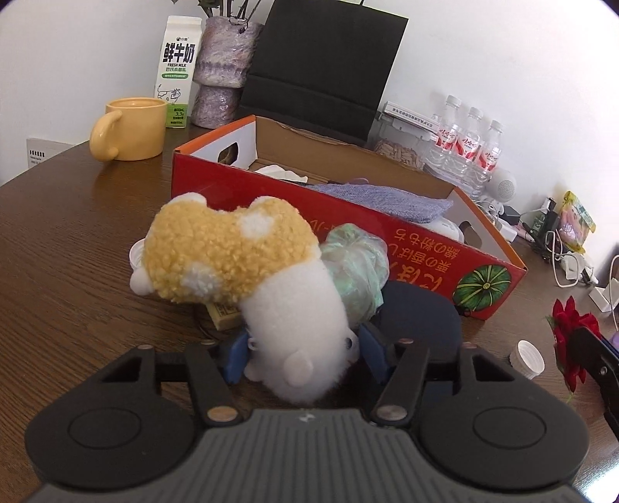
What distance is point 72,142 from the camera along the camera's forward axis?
0.665 meters

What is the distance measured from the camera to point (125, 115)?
0.926 ft

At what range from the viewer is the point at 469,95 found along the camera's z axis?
1.682 ft

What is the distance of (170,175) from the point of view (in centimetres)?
32.0

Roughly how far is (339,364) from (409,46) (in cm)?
65.4

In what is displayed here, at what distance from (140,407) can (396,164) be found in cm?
42.2

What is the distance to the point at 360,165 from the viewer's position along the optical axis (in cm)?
40.6

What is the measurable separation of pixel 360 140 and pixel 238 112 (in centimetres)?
24.6

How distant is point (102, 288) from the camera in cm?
16.2

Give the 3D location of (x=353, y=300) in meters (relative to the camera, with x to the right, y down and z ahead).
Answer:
(0.028, 0.025, 0.173)

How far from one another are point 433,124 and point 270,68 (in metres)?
0.314

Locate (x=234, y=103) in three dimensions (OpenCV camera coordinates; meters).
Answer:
(-0.150, -0.319, 0.519)

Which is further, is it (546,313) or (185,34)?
(185,34)

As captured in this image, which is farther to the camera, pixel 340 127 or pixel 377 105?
pixel 340 127

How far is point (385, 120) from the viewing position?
0.475m

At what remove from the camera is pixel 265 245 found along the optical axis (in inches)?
5.85

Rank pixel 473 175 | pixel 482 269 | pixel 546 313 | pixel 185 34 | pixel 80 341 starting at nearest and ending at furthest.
pixel 80 341
pixel 482 269
pixel 546 313
pixel 185 34
pixel 473 175

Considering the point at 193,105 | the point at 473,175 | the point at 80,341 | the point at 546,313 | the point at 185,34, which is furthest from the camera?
the point at 473,175

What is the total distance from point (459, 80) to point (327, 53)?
0.317m

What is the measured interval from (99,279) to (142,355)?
129 mm

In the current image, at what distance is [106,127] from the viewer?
258mm

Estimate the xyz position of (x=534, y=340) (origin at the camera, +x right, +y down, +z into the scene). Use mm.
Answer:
(274, 98, 258)

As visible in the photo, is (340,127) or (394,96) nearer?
(340,127)
